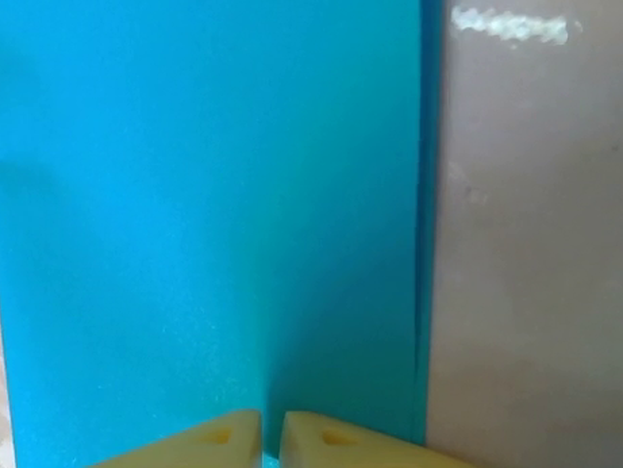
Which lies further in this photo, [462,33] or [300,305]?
[300,305]

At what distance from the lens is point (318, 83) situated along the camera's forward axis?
0.067m

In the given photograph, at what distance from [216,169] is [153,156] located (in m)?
0.014

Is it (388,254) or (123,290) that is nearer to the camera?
(388,254)

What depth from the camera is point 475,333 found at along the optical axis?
6.8 centimetres

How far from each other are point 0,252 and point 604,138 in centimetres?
12.8

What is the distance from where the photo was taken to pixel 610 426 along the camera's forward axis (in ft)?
0.206

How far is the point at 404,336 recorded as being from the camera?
2.88 inches

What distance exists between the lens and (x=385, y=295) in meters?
0.073

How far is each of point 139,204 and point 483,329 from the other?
61 mm

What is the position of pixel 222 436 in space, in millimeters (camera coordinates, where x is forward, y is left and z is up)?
(79, 13, -30)

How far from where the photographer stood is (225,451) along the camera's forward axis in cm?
7.3

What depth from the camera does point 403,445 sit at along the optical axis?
7.6 centimetres

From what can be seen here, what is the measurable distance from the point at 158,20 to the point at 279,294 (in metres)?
0.045

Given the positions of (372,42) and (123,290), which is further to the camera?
(123,290)

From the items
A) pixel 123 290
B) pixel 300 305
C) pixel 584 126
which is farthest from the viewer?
pixel 123 290

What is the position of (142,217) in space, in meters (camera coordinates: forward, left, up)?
(0.095, 0.031, 0.003)

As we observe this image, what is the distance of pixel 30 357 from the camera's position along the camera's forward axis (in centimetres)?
13.5

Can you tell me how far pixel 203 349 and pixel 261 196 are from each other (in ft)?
0.113

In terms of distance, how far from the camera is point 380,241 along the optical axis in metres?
0.070

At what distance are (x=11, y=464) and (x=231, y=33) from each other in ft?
0.552

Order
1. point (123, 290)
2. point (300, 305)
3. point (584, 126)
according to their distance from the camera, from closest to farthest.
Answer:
point (584, 126)
point (300, 305)
point (123, 290)

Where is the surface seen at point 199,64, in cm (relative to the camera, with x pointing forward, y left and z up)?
(7.6, 1.6, 2.5)
